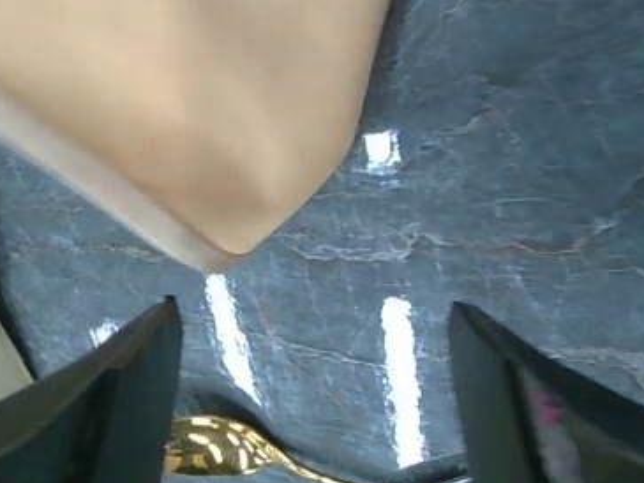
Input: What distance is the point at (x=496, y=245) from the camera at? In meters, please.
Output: 0.173 m
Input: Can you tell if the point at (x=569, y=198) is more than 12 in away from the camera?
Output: no
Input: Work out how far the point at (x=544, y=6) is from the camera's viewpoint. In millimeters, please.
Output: 138 mm
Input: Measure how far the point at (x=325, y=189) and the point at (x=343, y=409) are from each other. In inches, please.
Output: 3.4 in
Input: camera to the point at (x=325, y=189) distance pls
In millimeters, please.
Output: 186 mm
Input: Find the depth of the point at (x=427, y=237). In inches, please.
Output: 7.1 in
